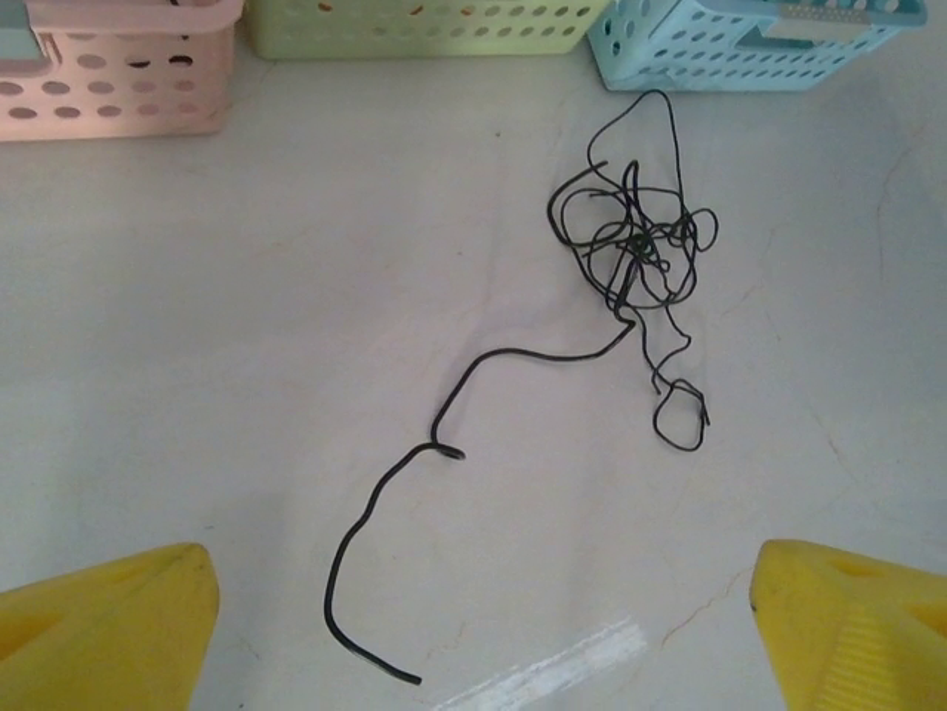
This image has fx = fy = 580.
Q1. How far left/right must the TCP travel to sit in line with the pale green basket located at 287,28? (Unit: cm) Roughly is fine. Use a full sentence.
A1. Laterally, the pale green basket located at 287,28 lies away from the gripper tips by 9 centimetres to the left.

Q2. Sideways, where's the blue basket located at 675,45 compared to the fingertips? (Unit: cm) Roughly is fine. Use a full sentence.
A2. The TCP must translate sideways to align with the blue basket located at 675,45, by 11 centimetres to the right.

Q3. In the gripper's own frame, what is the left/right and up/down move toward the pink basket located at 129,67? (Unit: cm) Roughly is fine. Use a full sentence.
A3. Lining up the fingers on the pink basket located at 129,67 means moving them 13 centimetres to the left and 8 centimetres up.

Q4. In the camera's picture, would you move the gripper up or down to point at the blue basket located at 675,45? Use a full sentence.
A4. From the wrist cam's viewpoint, getting the tool on the blue basket located at 675,45 means going up.

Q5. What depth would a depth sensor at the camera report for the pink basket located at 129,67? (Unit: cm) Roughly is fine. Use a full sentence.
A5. The pink basket located at 129,67 appears at a camera distance of 21 centimetres.

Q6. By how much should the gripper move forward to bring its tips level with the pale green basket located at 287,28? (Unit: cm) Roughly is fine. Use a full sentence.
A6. In the gripper's forward direction, the gap from the tips to the pale green basket located at 287,28 measures 24 centimetres.

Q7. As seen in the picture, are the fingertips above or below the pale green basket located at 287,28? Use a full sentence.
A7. In the picture, the fingertips are below the pale green basket located at 287,28.

